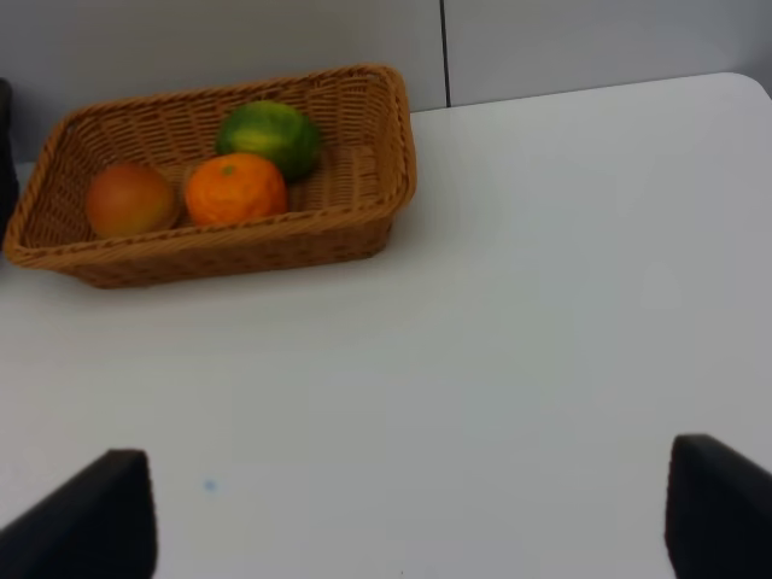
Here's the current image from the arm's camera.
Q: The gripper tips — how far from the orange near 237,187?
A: 16.9 inches
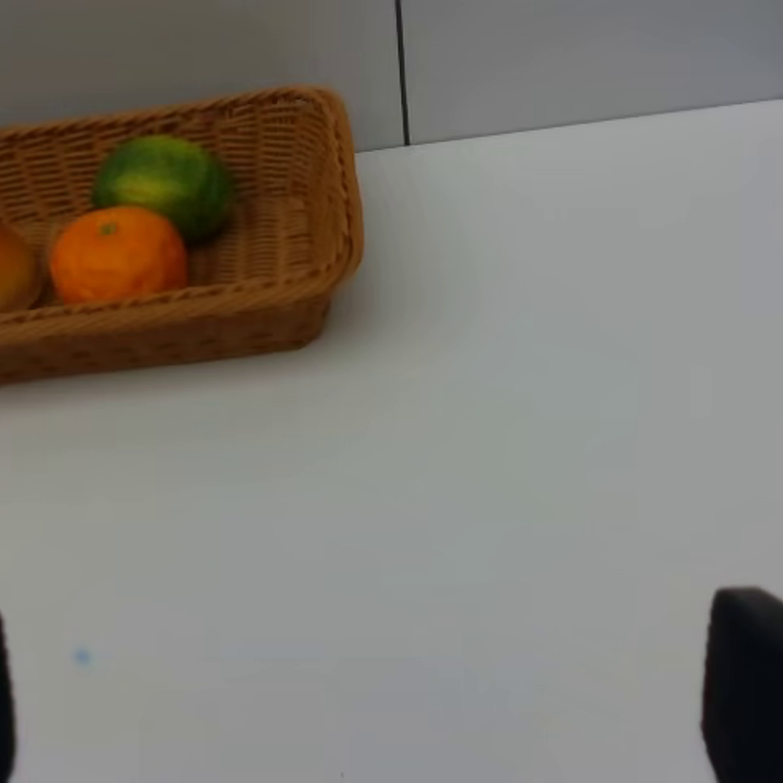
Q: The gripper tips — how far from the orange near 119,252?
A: 16.9 inches
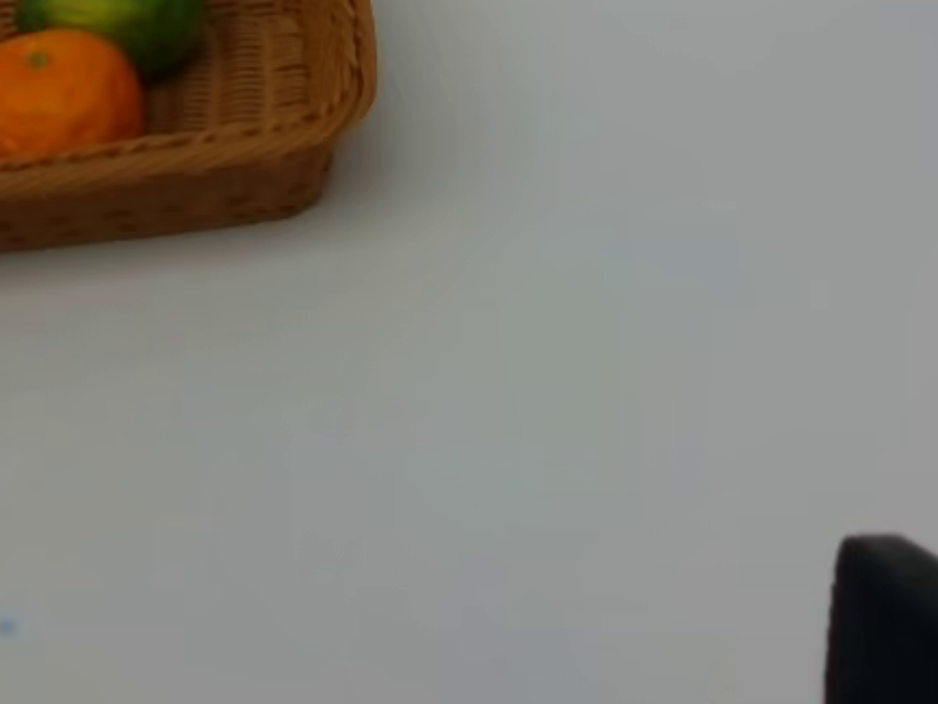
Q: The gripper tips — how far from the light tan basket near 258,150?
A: 14.3 inches
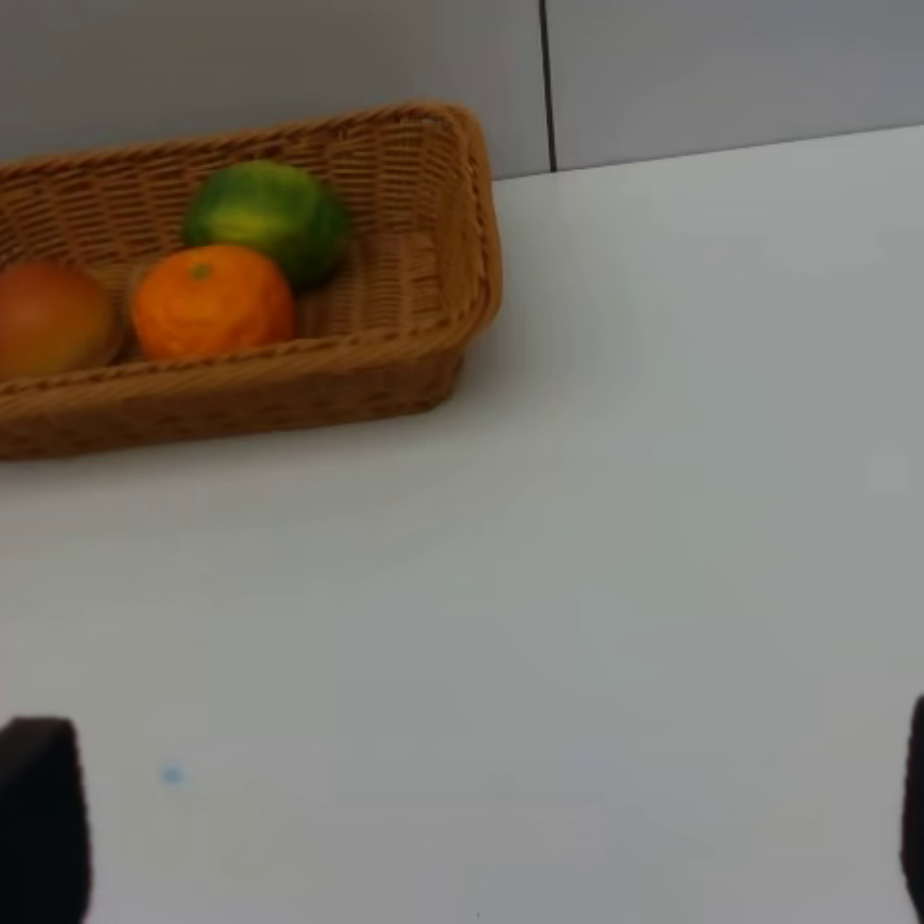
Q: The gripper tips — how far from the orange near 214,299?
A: 16.9 inches
